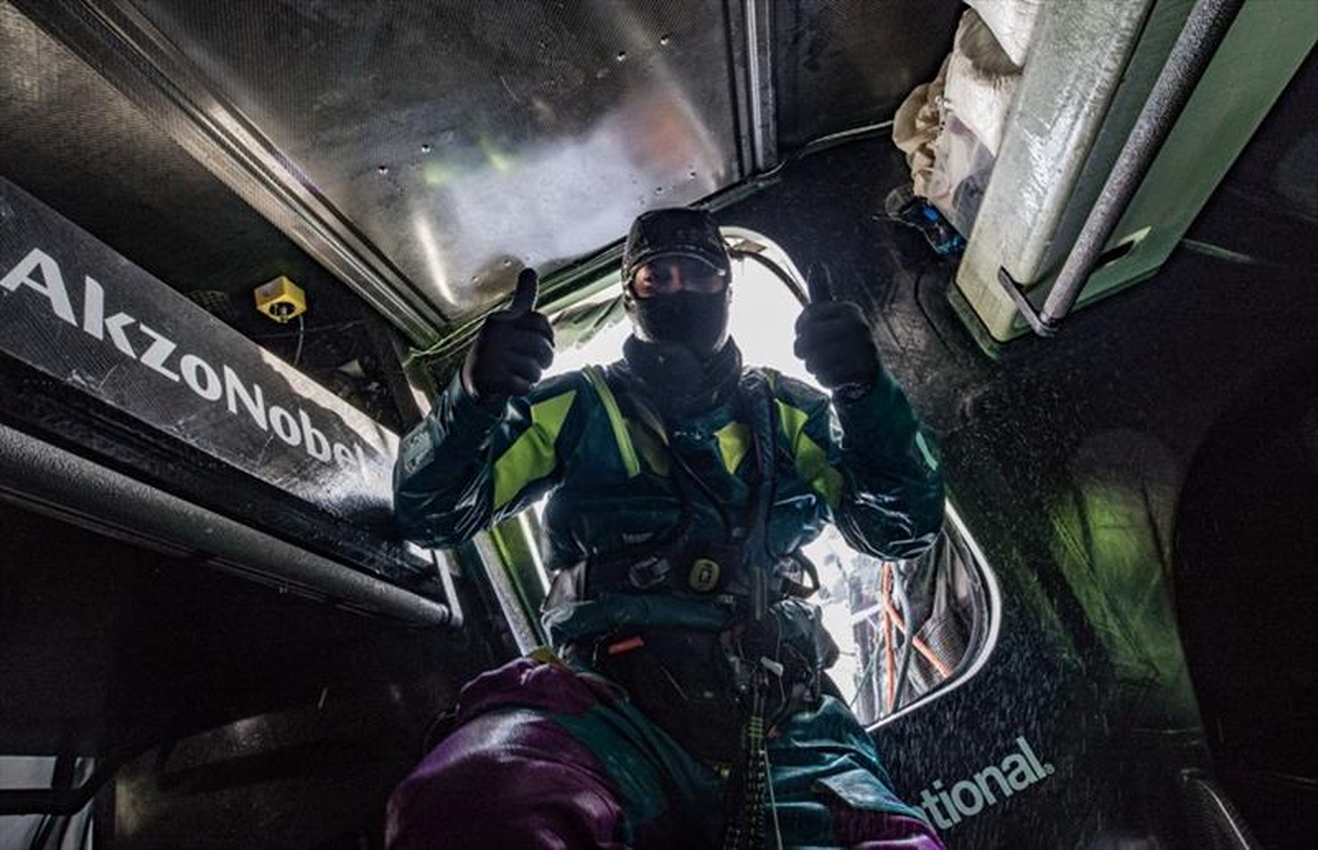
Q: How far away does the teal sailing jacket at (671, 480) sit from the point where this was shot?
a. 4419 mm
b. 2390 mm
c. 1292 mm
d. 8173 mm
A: c
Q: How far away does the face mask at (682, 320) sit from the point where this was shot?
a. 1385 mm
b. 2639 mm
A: a
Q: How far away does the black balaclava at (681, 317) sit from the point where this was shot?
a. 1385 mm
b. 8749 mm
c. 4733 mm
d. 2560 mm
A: a
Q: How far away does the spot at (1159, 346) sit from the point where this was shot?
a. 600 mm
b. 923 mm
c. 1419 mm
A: c
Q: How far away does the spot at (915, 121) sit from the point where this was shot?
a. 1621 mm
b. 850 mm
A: a
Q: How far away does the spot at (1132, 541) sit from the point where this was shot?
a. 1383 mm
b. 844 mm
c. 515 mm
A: a
